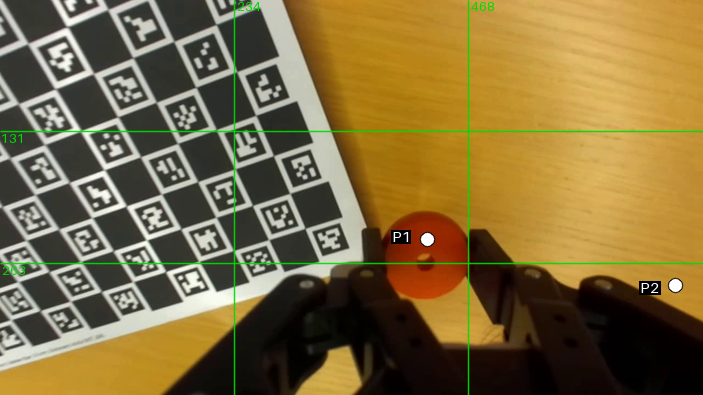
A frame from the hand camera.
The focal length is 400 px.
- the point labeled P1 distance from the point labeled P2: 15.5 cm
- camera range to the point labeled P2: 21.4 cm
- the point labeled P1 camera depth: 16.0 cm
